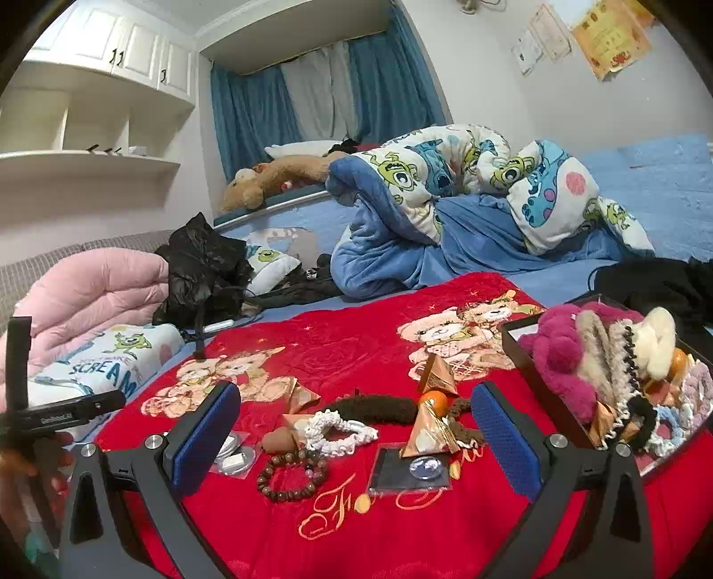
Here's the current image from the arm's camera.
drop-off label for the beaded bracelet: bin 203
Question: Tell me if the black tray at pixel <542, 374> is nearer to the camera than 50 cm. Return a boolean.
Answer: True

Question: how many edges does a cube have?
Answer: 12 edges

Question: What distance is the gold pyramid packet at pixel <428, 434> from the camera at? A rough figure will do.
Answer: Approx. 23 cm.

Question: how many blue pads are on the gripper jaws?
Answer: There are two blue pads, one on each jaw.

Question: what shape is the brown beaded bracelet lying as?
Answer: a round loop

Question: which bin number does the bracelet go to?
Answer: bin 203

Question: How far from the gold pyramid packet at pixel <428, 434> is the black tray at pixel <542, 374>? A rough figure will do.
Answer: Approx. 13 cm.

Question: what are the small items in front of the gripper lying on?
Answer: They're on a red blanket with cartoon bears on it, spread over a bed.

